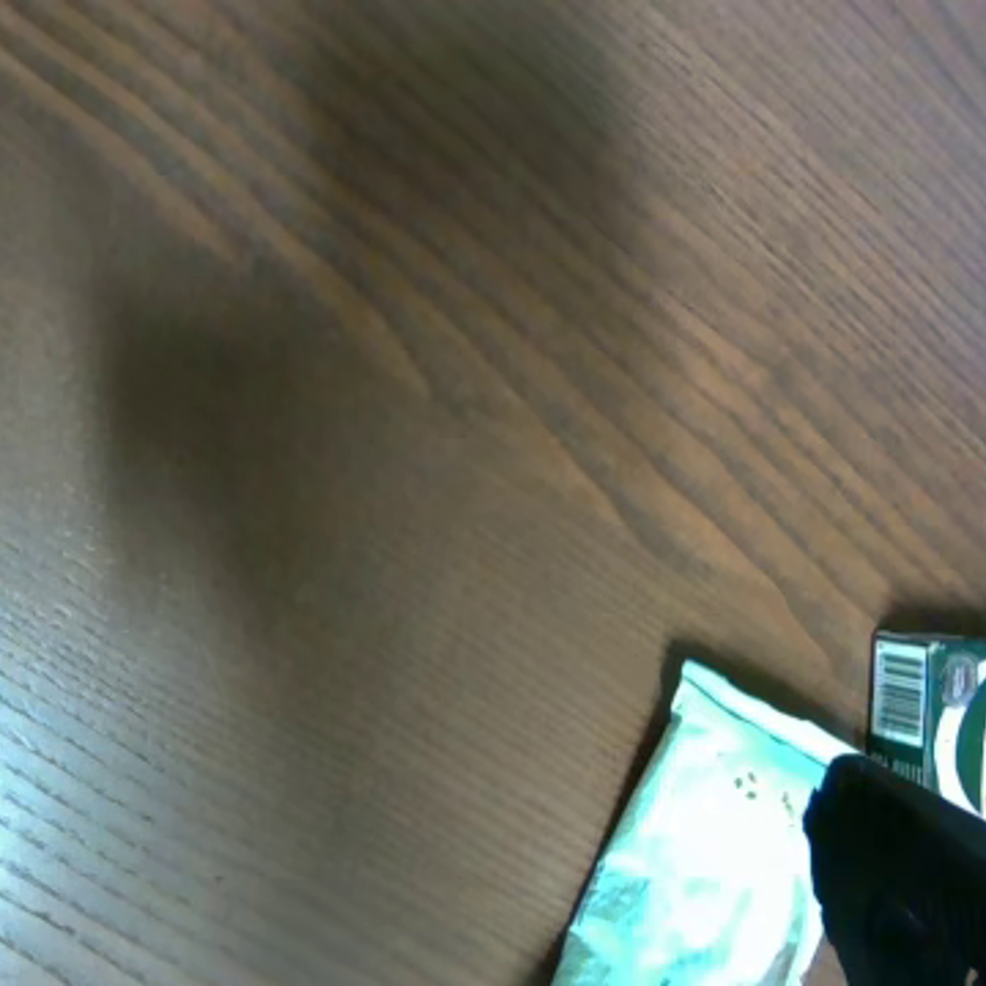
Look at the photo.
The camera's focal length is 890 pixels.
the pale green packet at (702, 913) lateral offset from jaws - Right: 9 cm
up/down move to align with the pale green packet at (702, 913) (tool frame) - Down: 13 cm
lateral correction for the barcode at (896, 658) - Right
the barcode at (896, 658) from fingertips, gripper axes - Right: 17 cm, down: 10 cm and forward: 16 cm
